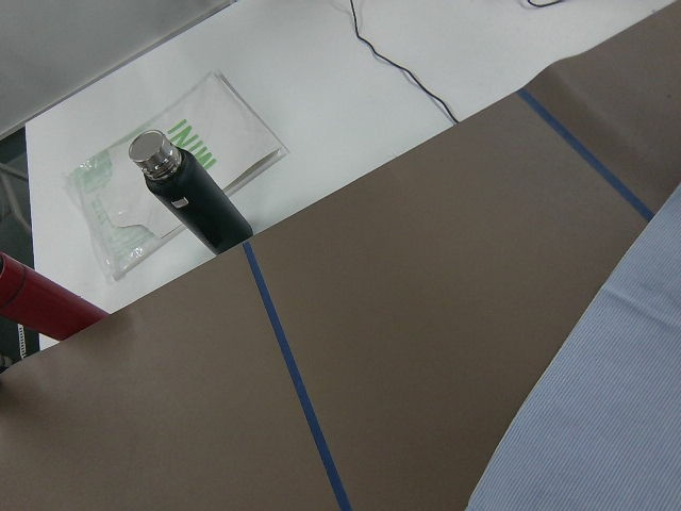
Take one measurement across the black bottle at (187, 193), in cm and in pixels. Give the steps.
True size: about 6.5 cm
Edge pixels: (171, 210), (207, 173)
Apparent size = sqrt((207 - 171)^2 + (210 - 173)^2) = 52 px
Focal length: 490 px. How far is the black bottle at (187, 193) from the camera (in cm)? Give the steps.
Distance from the camera = focal length * true size / apparent size = 490 * 6.5 / 52 = 61.2 cm
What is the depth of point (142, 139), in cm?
60.0
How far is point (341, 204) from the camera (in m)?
0.622
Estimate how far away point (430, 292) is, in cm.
53.4
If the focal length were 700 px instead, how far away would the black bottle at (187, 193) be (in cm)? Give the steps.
Distance from the camera = focal length * true size / apparent size = 700 * 6.5 / 52 = 87.5 cm
